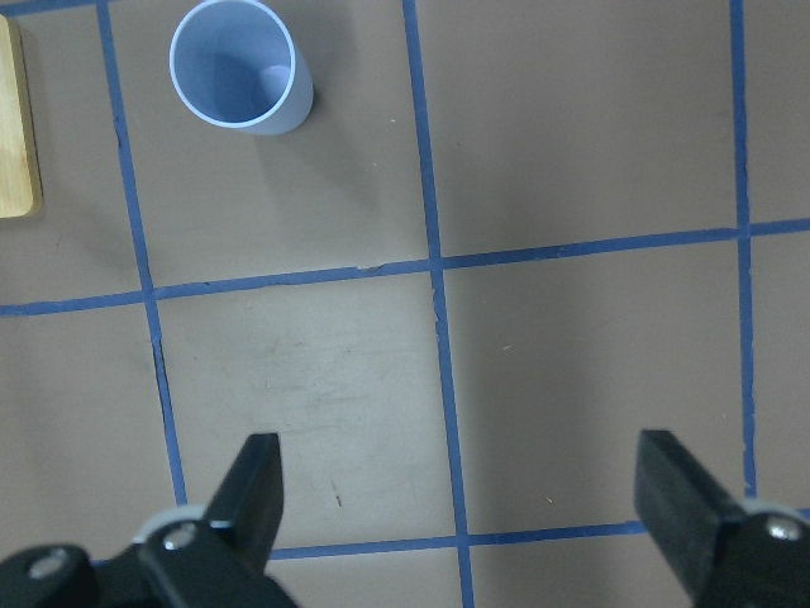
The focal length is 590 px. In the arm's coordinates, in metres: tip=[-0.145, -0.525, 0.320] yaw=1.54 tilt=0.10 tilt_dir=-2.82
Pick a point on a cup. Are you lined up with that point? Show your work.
Cup: pixel (237, 66)
Spot straight below the gripper: (452, 305)
Gap right in the picture ≈ -0.158 m
Gap up in the picture ≈ 0.181 m
Picture right, in the arm's axes = (cos(yaw), sin(yaw)) = (cos(1.54), sin(1.54)) = (0.031, 1.000)
Picture up, in the arm's axes = (-sin(yaw), cos(yaw)) = (-1.000, 0.031)
Move = gap right * picture right + gap up * picture up = -0.158 * (0.031, 1.000) + 0.181 * (-1.000, 0.031) = (-0.186, -0.152) m
Goal = tip + move = (-0.145, -0.525) + (-0.186, -0.152) = (-0.331, -0.677) m
Length of the move = sqrt((-0.186)^2 + (-0.152)^2) = 0.240 m
Lined up (within 0.02 m)? 0.240 >= 0.02, so no
